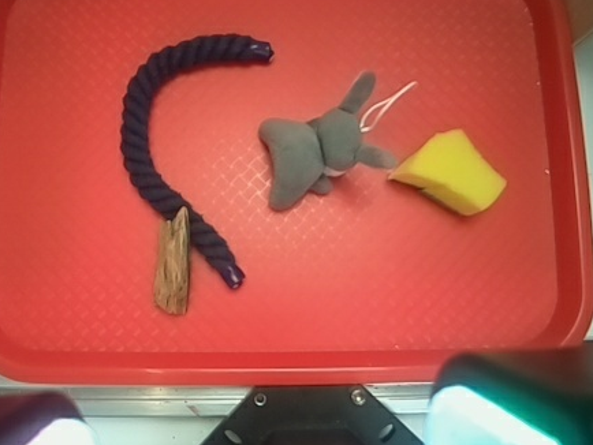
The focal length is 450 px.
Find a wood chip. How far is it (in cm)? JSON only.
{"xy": [172, 264], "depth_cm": 27.1}
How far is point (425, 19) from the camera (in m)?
0.311
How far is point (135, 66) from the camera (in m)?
0.303
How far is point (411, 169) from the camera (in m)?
0.268
